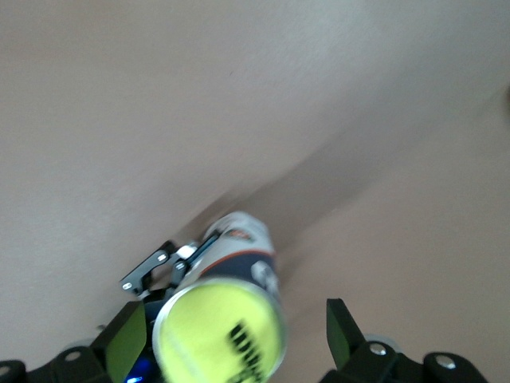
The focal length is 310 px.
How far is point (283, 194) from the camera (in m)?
0.373
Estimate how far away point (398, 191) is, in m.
0.377
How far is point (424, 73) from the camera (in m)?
0.347
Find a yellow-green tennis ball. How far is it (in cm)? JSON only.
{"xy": [218, 334], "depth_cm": 17.7}
